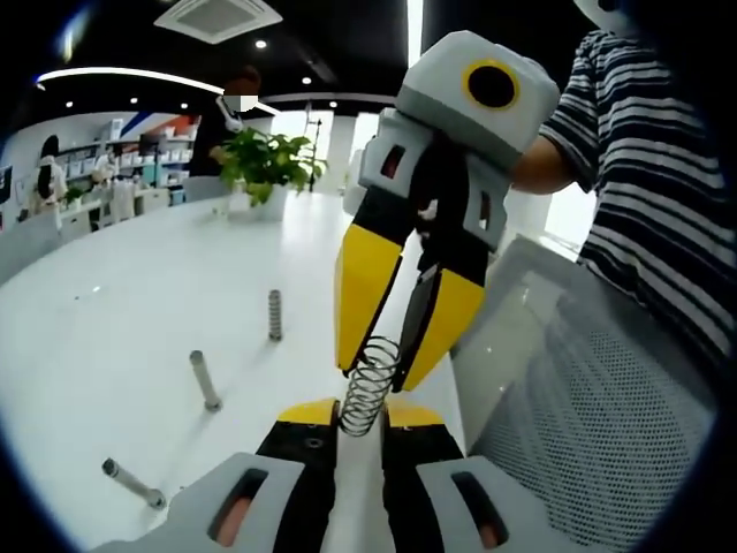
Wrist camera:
camera to the short coil spring at (371, 386) distance pls
Tell me briefly.

Approximately 8.1 cm.

camera to pixel (476, 221) distance pls
Tell me briefly.

Approximately 9.8 cm.

camera to pixel (470, 331) distance pls
Tell me briefly.

Approximately 30.9 cm.

camera to pixel (296, 381) distance pls
Tell me briefly.

Approximately 20.3 cm.

camera to pixel (261, 262) distance pls
Tell me briefly.

Approximately 43.8 cm.

